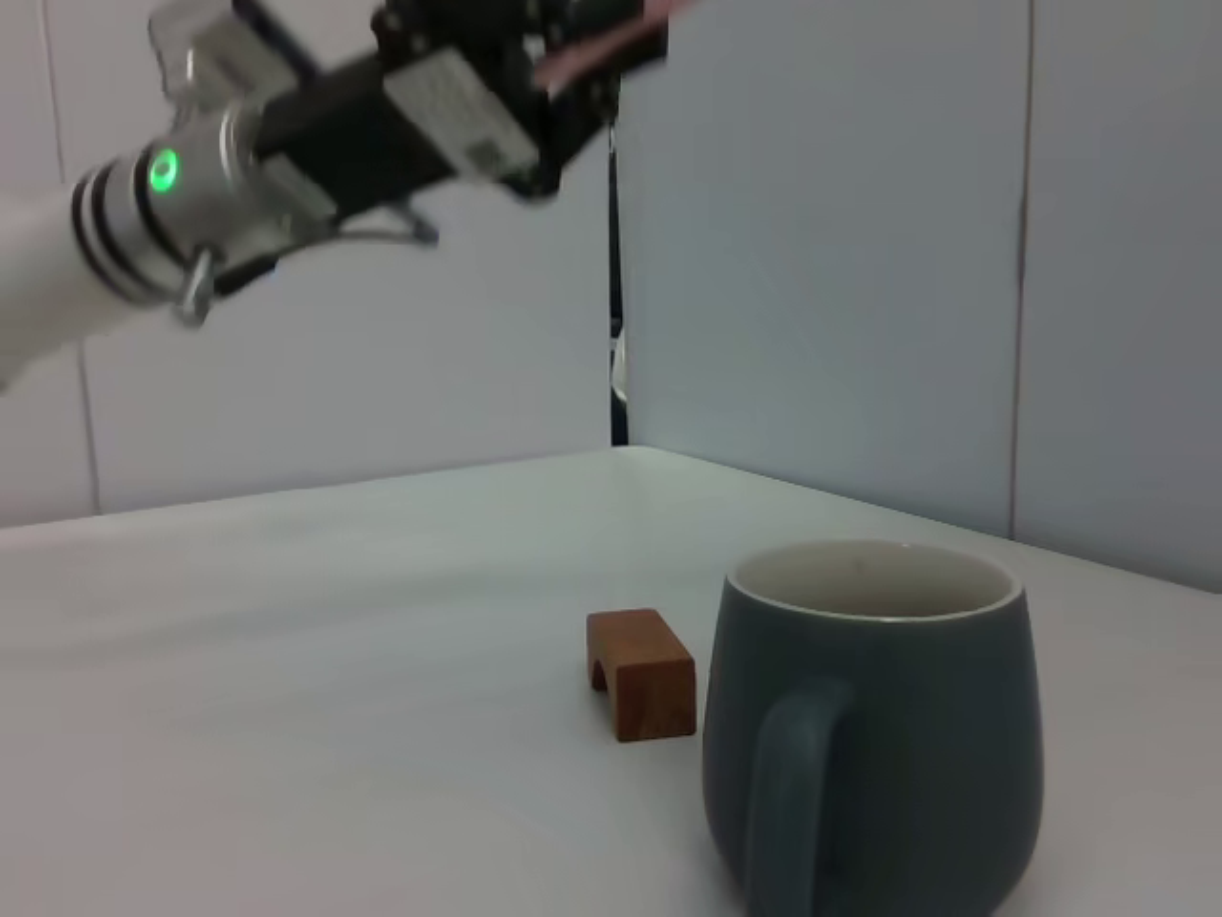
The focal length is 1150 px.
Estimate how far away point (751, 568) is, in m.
0.323
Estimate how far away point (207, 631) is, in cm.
55.6
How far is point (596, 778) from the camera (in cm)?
39.2
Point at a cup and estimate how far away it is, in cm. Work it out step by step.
Pixel: (879, 744)
Endpoints: (703, 727), (1041, 727)
Span in the image = 1041 - 703 = 338 px
Physical span ≈ 8.6 cm
Distance from the camera = focal length · physical span / span in the image = 1150 · 8.6 / 338 = 29.3 cm
